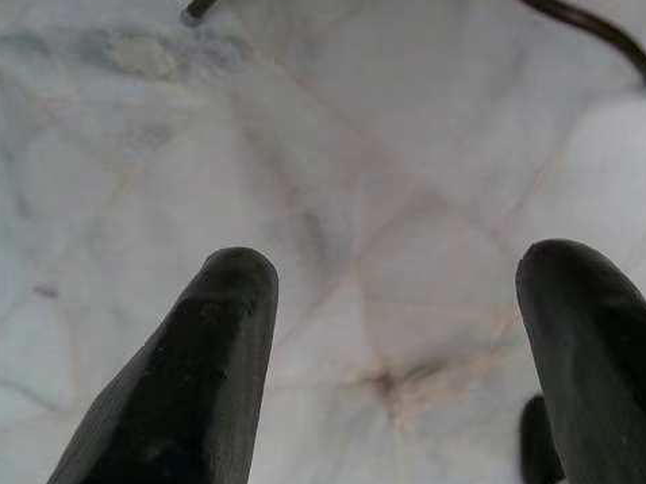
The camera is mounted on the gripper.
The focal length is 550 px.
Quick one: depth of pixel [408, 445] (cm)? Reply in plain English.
From the viewpoint of this photo, pixel [408, 445] is 62.9 cm away.
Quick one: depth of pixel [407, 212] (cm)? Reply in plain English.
From the viewpoint of this photo, pixel [407, 212] is 68.1 cm away.
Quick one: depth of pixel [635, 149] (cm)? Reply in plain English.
From the viewpoint of this photo, pixel [635, 149] is 64.5 cm away.
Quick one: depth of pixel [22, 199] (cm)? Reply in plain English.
From the viewpoint of this photo, pixel [22, 199] is 80.0 cm away.
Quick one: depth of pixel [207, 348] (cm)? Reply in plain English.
From the viewpoint of this photo, pixel [207, 348] is 6.9 cm away.
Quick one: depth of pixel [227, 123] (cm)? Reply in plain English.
From the viewpoint of this photo, pixel [227, 123] is 74.9 cm away.
